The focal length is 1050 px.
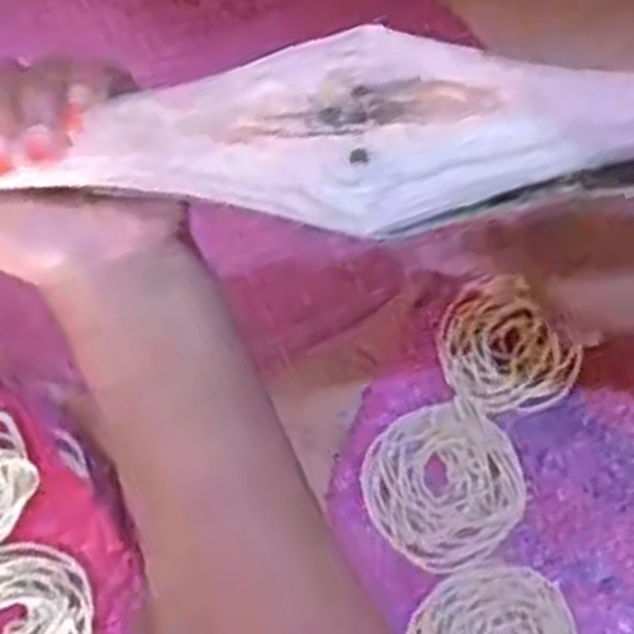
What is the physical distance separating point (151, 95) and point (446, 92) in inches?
4.07

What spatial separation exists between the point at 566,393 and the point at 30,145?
0.290 m

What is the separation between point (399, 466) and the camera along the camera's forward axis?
52.9cm

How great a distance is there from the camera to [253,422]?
0.410 m

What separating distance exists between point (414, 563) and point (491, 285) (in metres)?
0.149

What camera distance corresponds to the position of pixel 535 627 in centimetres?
49.2

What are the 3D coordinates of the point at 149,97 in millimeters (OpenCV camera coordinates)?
(-56, -76, 373)

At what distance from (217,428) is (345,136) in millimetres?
123

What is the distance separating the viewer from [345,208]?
0.357 m

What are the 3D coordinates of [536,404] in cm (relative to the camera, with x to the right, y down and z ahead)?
(11.3, 4.5, 53.1)

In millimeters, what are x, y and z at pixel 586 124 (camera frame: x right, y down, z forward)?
(88, -63, 334)

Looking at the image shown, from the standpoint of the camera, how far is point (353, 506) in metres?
0.525

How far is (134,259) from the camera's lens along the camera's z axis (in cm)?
40.1

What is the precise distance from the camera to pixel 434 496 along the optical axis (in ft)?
1.712

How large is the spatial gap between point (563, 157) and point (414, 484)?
23.1 cm

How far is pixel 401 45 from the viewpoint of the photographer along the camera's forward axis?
354 millimetres

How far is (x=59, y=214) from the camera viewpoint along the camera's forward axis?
0.407 meters

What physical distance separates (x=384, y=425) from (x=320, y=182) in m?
0.210
